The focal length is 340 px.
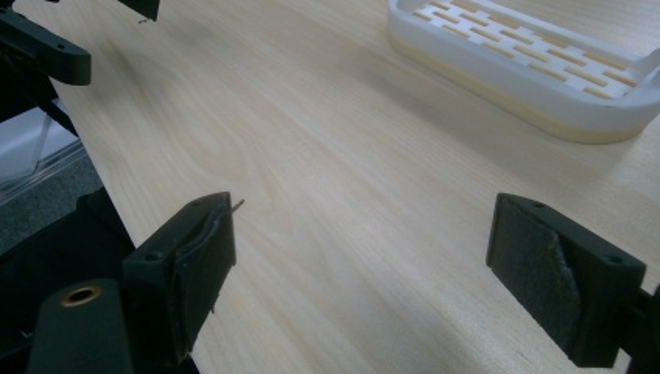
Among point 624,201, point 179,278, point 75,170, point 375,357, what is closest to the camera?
point 179,278

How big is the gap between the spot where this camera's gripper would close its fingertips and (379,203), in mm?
56

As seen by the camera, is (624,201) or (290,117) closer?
(624,201)

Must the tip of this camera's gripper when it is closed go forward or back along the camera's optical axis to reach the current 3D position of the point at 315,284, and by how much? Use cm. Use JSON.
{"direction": "forward", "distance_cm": 3.5}

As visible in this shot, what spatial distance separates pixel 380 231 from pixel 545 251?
0.280ft

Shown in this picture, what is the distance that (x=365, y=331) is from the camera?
0.438ft

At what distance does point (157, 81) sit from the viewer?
0.253 m

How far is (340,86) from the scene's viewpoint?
0.221 m

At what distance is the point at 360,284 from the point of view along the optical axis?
144 mm

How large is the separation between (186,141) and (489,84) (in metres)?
0.183

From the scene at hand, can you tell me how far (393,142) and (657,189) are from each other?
12.1cm

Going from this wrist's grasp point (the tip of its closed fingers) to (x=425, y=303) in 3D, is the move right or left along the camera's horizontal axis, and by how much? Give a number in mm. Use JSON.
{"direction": "right", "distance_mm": 30}

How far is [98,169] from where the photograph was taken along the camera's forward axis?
208 mm

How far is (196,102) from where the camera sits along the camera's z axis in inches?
9.15

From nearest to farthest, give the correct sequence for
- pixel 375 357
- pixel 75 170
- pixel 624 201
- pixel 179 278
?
pixel 179 278 → pixel 375 357 → pixel 624 201 → pixel 75 170

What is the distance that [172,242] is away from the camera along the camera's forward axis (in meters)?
0.069

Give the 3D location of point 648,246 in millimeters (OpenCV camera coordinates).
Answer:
(130, 25, 137)

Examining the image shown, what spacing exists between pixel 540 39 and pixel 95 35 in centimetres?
36.3

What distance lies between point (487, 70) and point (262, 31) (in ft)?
0.582

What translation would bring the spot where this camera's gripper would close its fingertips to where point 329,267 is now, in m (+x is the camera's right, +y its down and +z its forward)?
(-0.009, 0.029, 0.039)

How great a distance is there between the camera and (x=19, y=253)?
1.234 feet

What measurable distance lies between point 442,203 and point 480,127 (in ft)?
0.182

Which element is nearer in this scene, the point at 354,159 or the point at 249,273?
the point at 249,273

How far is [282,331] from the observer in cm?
13.8

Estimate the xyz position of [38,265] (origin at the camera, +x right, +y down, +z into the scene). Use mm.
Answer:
(-305, 83, 352)

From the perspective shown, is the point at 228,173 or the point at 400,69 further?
the point at 400,69

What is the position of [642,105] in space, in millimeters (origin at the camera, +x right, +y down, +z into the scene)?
(137, -36, 148)
